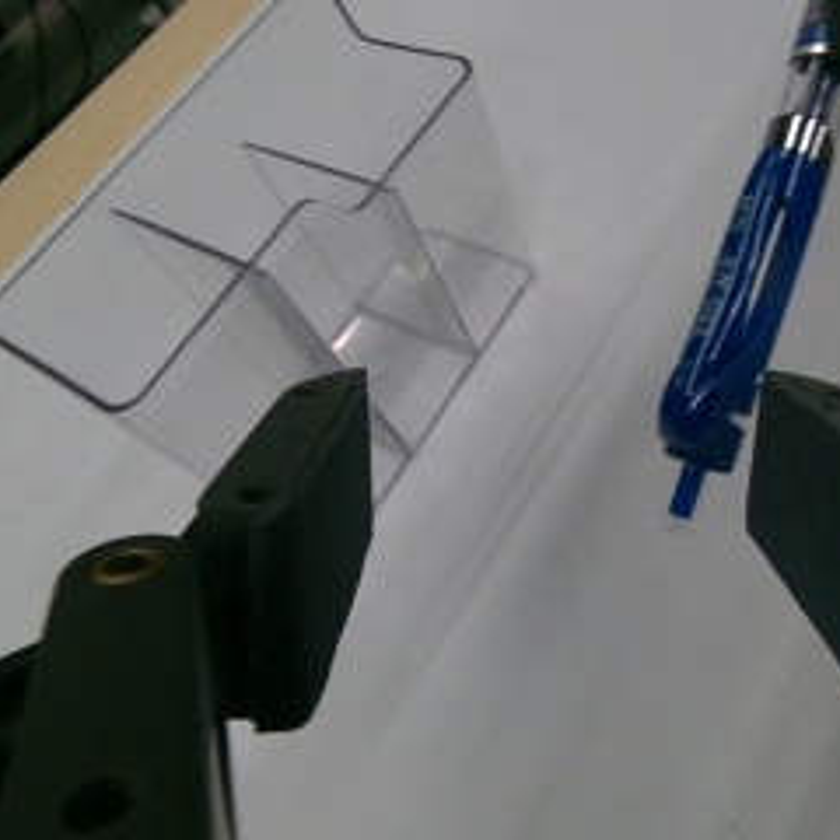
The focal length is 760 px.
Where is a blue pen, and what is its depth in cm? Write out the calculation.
Location: (757, 260)
Edges: (672, 510), (825, 49)
Apparent size = sqrt((825 - 672)^2 + (510 - 49)^2) = 486 px
True size ≈ 7.5 cm
Depth = focal length * true size / apparent size = 760 * 7.5 / 486 = 11.7 cm
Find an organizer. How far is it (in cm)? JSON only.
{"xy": [288, 246], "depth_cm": 17.2}
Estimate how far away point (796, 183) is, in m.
0.11
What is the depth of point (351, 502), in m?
0.10
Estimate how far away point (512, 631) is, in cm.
21.8
